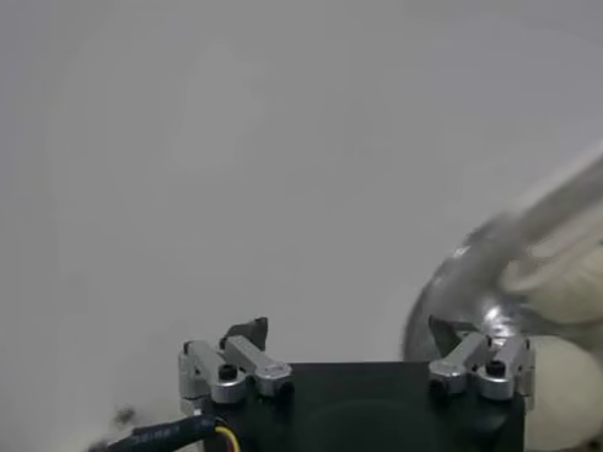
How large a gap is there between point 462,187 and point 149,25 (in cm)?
48.0

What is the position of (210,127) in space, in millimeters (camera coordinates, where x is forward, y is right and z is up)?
(580, -127, 139)

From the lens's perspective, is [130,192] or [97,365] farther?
[97,365]

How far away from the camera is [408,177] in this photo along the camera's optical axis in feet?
1.89

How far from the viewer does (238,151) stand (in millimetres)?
585

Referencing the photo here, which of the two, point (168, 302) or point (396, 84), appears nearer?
point (396, 84)

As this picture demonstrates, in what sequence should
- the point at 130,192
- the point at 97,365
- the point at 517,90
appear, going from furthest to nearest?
the point at 97,365, the point at 130,192, the point at 517,90

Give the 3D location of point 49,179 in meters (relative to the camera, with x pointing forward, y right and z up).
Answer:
(0.613, -0.369, 0.067)

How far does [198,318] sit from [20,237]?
29.7cm

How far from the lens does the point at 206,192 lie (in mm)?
605

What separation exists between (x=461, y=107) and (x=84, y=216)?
0.57m

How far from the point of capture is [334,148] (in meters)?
0.57

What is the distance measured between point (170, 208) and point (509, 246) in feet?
1.52

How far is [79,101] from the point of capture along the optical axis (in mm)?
579

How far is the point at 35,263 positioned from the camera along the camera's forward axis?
65.2 centimetres

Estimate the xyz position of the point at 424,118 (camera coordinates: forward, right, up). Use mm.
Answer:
(556, 171, 149)

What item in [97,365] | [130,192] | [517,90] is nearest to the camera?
[517,90]

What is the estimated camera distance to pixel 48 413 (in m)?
0.72

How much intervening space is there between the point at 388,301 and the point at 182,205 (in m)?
0.34

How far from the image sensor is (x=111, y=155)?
23.58 inches

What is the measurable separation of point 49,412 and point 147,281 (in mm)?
313

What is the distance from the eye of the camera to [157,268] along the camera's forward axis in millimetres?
639
